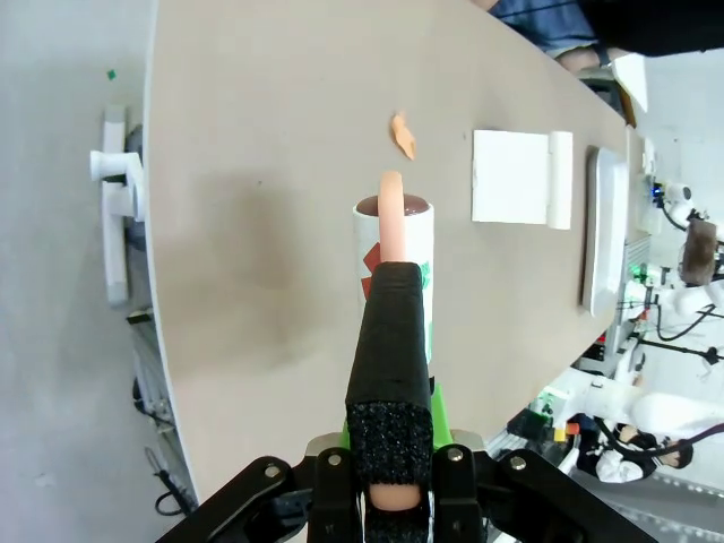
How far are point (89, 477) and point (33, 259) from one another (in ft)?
2.178

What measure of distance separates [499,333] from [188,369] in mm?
417

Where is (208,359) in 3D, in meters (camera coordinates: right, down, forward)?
(-0.104, 0.055, 0.262)

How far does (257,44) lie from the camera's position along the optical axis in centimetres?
24.7

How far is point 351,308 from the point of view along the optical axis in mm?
344

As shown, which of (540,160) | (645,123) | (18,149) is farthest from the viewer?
(645,123)

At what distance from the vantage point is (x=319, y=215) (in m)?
0.307

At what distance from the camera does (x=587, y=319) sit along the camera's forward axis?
851mm

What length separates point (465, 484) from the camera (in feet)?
0.276

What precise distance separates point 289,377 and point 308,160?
0.546ft

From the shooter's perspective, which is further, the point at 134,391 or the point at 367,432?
the point at 134,391

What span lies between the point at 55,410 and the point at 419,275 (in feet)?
3.881

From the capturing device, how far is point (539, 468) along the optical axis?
3.51 inches

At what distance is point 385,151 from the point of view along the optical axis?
1.122 feet

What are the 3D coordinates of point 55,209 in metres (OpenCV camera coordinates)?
(-0.774, -0.173, 0.827)

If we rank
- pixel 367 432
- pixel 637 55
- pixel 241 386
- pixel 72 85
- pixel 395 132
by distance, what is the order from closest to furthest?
pixel 367 432
pixel 241 386
pixel 395 132
pixel 72 85
pixel 637 55

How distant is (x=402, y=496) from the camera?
91mm

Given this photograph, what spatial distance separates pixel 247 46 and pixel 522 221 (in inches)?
13.15

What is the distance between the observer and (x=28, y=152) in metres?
0.748

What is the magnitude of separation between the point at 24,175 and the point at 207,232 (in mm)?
926

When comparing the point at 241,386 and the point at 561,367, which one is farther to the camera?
the point at 561,367

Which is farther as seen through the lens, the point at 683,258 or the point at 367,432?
the point at 683,258

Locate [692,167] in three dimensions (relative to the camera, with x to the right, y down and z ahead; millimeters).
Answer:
(2825, -940, 2599)
